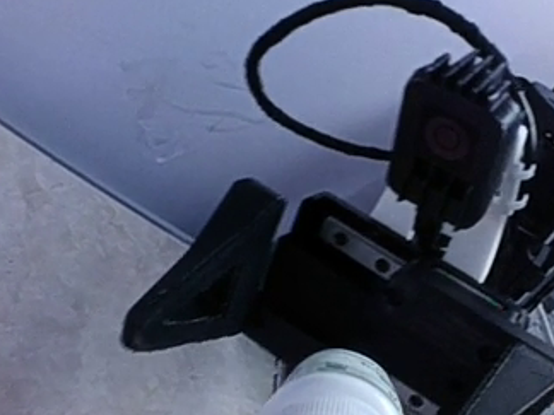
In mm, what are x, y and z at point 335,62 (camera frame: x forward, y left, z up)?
(638, -63, 157)

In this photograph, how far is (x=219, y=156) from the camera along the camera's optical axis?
2.298 feet

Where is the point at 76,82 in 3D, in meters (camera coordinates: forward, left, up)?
(0.665, 0.234, 0.141)

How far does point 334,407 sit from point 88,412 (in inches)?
14.99

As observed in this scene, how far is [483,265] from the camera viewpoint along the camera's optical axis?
0.22m

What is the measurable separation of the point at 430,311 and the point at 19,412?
309 millimetres

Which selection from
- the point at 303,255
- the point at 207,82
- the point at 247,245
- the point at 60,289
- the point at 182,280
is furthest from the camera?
the point at 207,82

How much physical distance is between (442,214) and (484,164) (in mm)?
28

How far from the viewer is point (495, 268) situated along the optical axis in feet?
0.82

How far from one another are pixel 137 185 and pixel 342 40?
29.8cm

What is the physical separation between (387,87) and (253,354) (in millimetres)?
318

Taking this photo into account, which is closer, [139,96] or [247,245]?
[247,245]

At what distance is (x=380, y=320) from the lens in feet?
0.73

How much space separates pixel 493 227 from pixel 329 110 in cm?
47.0

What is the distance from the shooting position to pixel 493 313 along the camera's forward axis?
0.20 m

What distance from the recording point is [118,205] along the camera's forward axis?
63.7 cm

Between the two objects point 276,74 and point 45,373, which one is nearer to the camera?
point 45,373

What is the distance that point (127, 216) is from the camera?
2.071 ft

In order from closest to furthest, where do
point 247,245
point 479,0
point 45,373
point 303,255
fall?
point 247,245
point 303,255
point 45,373
point 479,0

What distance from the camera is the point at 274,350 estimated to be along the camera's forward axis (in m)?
0.24

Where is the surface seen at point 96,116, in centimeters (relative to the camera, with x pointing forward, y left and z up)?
(68.4, 21.3, 10.4)

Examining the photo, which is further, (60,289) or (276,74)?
(276,74)

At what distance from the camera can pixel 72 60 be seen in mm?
653
